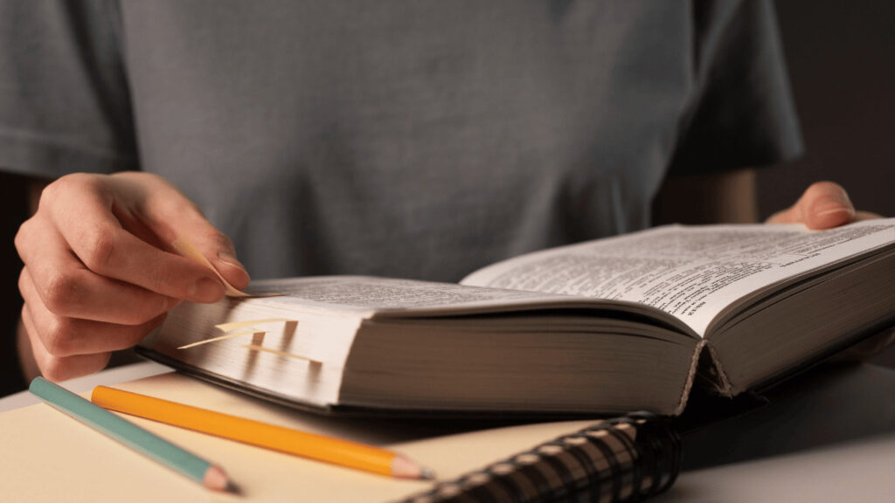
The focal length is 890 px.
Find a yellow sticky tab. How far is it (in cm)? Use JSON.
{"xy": [221, 338], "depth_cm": 41.8}
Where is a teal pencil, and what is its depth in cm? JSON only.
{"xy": [131, 435], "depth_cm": 38.0}
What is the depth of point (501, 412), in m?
0.397
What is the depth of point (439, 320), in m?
0.383
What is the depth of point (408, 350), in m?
0.382
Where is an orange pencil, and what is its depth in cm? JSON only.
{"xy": [262, 434], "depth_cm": 36.9}
